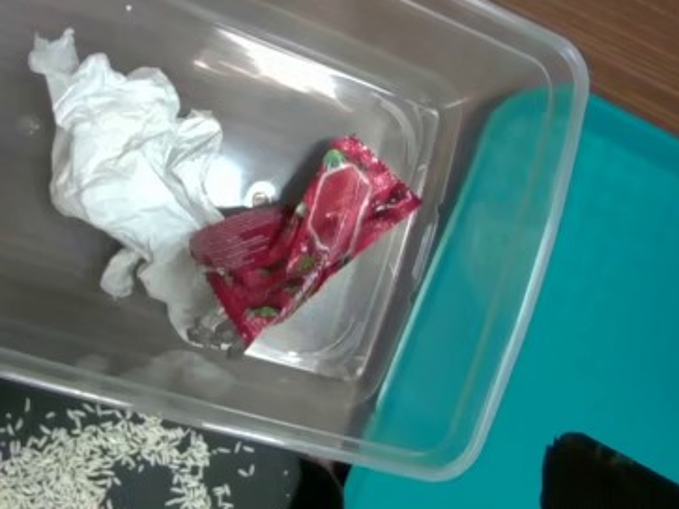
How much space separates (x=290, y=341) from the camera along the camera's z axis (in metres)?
0.330

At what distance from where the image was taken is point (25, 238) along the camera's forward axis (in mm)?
281

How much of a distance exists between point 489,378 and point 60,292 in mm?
203

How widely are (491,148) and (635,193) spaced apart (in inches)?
4.53

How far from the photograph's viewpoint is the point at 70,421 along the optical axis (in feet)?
0.963

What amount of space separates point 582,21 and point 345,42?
0.525 feet

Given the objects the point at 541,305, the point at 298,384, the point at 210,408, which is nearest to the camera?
the point at 210,408

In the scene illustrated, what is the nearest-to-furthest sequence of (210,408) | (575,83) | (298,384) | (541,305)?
(210,408) < (575,83) < (298,384) < (541,305)

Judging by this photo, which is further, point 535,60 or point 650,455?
point 650,455

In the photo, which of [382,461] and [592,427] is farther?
[592,427]

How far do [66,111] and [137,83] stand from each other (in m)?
0.033

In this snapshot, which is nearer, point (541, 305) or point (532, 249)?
point (532, 249)

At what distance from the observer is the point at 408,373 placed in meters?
0.342

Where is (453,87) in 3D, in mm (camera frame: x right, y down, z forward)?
(60, -91, 338)

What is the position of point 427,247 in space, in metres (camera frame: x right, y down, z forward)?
(0.047, -0.004, 0.347)

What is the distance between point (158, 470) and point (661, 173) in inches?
13.75

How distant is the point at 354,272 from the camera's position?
33.9 centimetres

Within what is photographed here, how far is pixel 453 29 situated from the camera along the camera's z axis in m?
0.257

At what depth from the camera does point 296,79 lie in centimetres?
31.9

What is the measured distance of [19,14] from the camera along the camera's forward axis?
0.273 m

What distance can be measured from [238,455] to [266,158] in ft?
0.525

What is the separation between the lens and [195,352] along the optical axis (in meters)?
0.307

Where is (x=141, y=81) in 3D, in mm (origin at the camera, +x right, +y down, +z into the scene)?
(-87, -76, 257)
